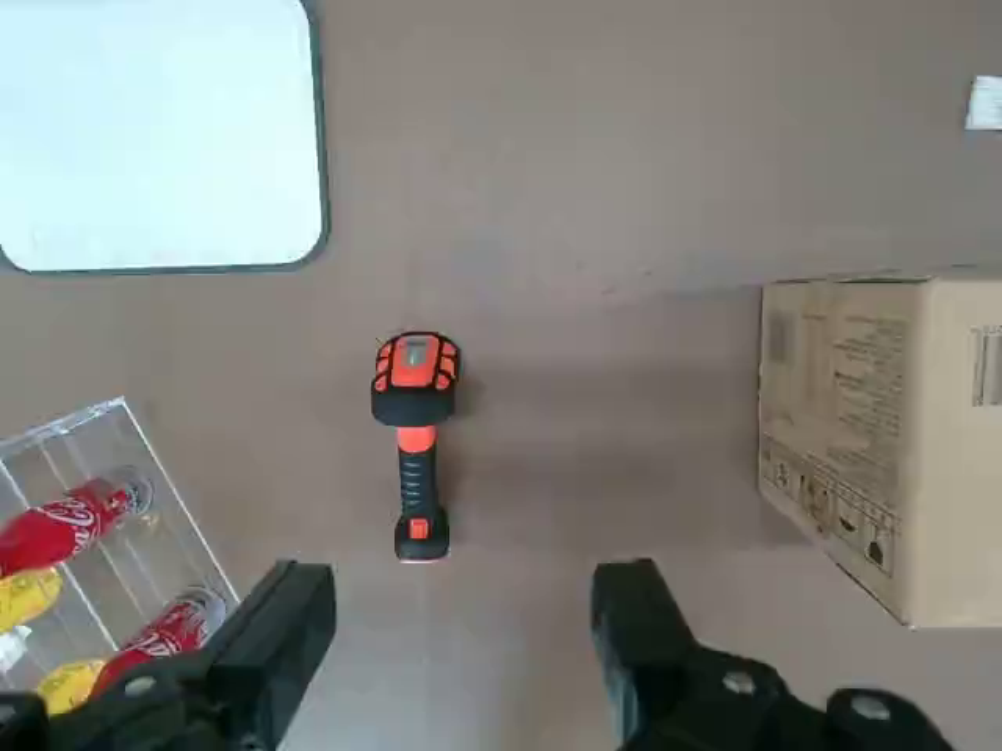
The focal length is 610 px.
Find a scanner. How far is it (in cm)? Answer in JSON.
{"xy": [418, 471], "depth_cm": 51.0}
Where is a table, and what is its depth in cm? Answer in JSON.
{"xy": [517, 205], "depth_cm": 54.1}
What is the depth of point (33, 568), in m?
0.457
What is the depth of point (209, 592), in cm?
60.0
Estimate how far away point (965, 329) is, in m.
0.321
